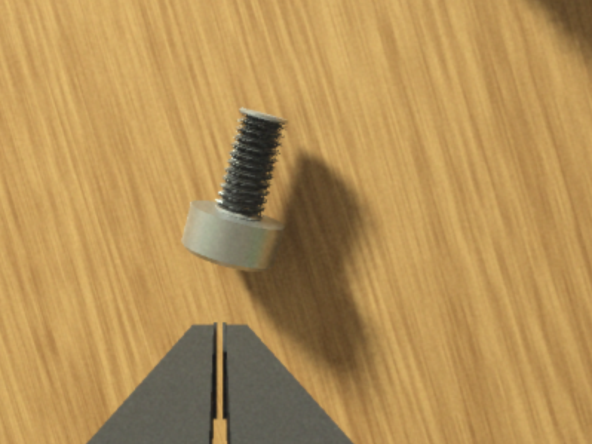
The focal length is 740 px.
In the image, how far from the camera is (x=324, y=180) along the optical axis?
299mm

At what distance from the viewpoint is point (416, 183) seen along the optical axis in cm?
28.9

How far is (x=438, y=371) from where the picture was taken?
29.3 centimetres

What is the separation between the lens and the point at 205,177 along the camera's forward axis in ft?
1.024

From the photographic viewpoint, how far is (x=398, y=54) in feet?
0.942

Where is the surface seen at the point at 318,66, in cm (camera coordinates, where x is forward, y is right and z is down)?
(29.6, 0.8, -6.1)

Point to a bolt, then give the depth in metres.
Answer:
(241, 202), 0.281 metres

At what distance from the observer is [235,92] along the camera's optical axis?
1.003 feet

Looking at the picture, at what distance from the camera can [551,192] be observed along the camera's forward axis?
0.277 m

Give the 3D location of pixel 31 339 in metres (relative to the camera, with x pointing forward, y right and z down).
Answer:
(0.343, -0.126, 0.056)

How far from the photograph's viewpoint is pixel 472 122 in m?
0.282
